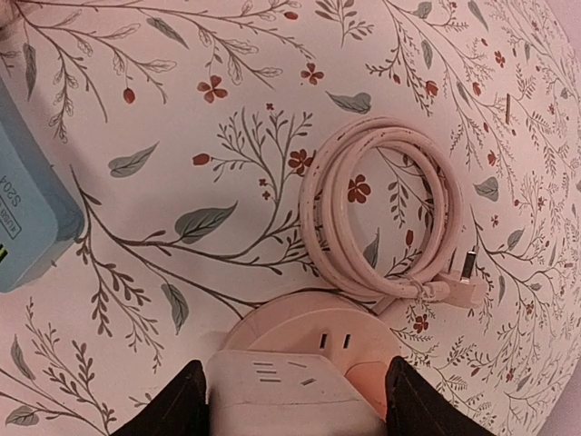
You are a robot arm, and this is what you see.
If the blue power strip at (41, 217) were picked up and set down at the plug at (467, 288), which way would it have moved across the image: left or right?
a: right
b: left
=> a: right
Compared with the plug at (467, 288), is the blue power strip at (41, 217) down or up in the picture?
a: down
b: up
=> b: up
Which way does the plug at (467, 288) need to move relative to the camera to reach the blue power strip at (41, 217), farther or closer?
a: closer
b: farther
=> a: closer
